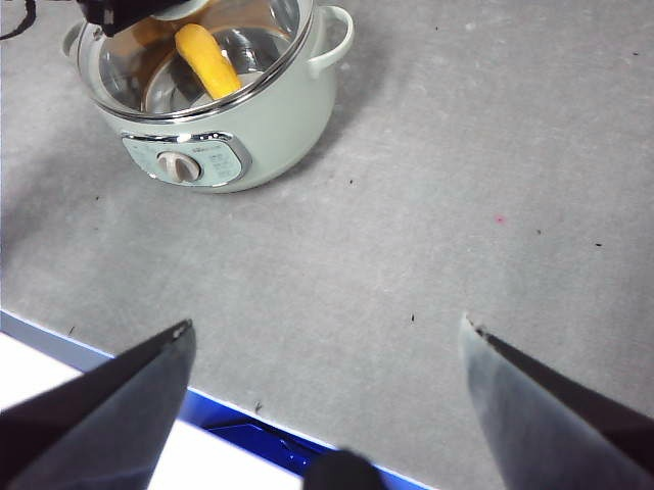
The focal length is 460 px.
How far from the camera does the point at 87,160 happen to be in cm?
56.4

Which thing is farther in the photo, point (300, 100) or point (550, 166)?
point (550, 166)

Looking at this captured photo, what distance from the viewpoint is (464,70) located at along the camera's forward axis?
0.541 meters

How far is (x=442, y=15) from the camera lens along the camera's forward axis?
0.582m

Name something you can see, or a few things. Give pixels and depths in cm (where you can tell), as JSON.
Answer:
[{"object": "corn", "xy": [206, 60], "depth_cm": 48.0}, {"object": "glass lid", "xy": [257, 42]}, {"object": "pot", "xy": [275, 111], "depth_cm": 42.3}, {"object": "blue strip", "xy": [236, 414]}]

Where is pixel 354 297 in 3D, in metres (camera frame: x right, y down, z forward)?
(0.018, 0.053, 0.446)

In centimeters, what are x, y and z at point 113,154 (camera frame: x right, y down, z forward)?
(-26.9, -10.8, 56.3)

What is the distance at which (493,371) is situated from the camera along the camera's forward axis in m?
0.112

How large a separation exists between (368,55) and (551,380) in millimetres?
542

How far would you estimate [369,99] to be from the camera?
54.3 centimetres

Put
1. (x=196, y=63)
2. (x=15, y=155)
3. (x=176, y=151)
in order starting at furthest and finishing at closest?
(x=15, y=155), (x=196, y=63), (x=176, y=151)

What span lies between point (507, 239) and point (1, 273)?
1.779 ft

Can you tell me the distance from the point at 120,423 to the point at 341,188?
42.3 centimetres

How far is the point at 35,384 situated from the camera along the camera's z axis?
1.487 ft

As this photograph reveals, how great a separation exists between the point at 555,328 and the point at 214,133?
1.139ft

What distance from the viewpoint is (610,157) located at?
468 mm

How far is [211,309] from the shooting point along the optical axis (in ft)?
1.514

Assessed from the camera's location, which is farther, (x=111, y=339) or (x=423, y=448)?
(x=111, y=339)
